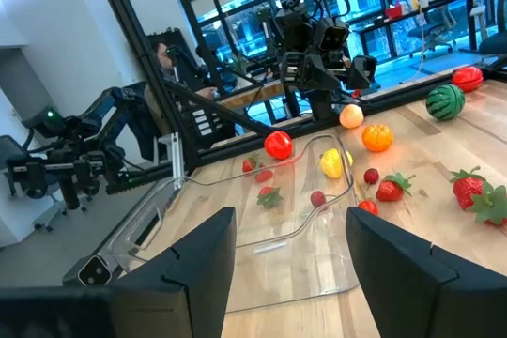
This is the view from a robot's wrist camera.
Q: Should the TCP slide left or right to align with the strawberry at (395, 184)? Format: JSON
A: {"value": "right"}
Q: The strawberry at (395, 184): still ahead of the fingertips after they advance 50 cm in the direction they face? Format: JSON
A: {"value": false}
